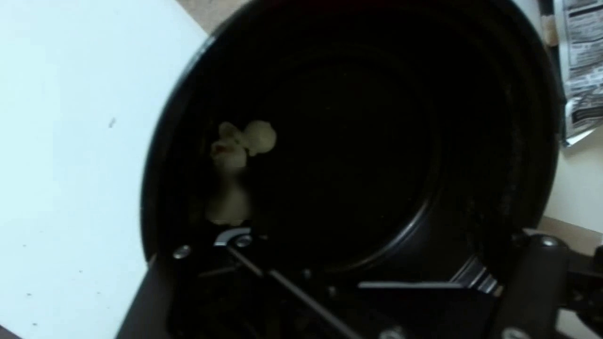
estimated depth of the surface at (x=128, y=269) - 16.8 centimetres
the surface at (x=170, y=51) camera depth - 14.5 centimetres
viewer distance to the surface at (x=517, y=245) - 11.6 centimetres
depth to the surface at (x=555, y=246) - 10.8 centimetres
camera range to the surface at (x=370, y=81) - 16.8 centimetres
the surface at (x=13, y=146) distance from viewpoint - 13.6 centimetres
